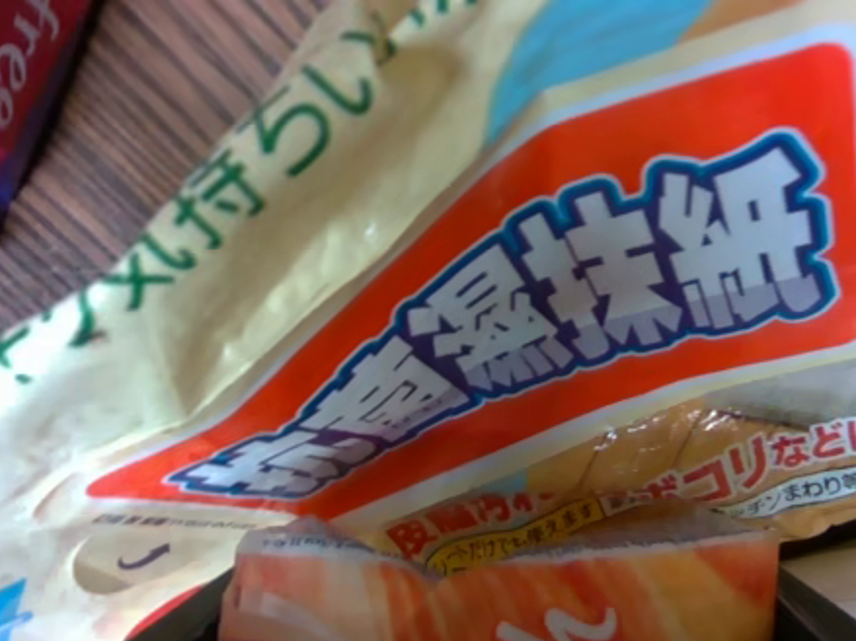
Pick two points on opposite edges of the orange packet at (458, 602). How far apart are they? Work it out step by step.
Real size ≈ 6.3 cm
Opposite edges: (225, 602), (773, 602)
Size in the image = 773 - 225 = 548 px
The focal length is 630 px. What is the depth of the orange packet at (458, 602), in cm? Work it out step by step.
Distance = focal length * real size / size in the image = 630 * 6.3 / 548 = 7.2 cm
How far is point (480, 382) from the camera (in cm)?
8.5
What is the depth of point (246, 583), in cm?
7.1
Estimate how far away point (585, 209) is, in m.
0.06
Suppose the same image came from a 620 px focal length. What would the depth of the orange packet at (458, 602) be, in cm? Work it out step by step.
Distance = focal length * real size / size in the image = 620 * 6.3 / 548 = 7.1 cm
